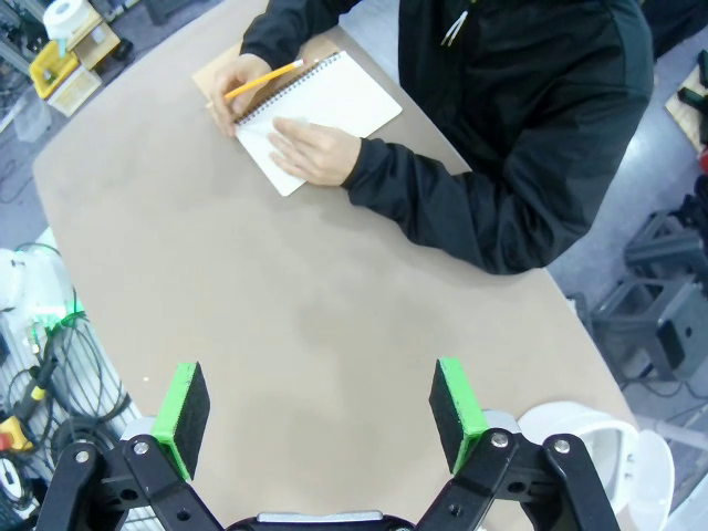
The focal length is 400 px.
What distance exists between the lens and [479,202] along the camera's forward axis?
0.457 m

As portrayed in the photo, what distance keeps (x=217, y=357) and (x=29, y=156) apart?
1.995m

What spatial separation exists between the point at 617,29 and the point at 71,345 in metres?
1.020

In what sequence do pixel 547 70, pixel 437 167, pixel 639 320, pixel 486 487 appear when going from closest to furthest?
pixel 486 487 < pixel 547 70 < pixel 437 167 < pixel 639 320

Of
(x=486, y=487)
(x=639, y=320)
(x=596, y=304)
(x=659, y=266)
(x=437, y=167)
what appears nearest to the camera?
(x=486, y=487)

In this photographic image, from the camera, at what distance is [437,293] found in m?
0.517

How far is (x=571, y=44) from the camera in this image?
339 millimetres

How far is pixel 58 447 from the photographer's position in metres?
0.627

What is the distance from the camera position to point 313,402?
511 mm

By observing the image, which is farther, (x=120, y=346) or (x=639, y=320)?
(x=639, y=320)

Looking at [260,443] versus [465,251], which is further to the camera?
[260,443]

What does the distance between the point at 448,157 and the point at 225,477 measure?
55.2 centimetres

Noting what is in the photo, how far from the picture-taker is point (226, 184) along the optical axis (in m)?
0.547

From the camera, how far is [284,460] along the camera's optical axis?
504mm

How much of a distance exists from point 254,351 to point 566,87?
1.648ft

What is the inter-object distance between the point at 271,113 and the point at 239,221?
0.169 metres

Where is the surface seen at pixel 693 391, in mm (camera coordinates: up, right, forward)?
(-524, 1537, 1298)

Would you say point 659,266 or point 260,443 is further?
point 659,266

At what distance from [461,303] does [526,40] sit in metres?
0.341

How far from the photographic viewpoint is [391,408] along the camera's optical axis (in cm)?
50.5

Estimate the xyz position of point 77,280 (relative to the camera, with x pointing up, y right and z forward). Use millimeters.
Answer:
(-8, -447, 546)

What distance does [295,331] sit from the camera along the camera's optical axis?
20.52 inches

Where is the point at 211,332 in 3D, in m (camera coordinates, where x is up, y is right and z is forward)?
(-0.078, -0.196, 0.527)
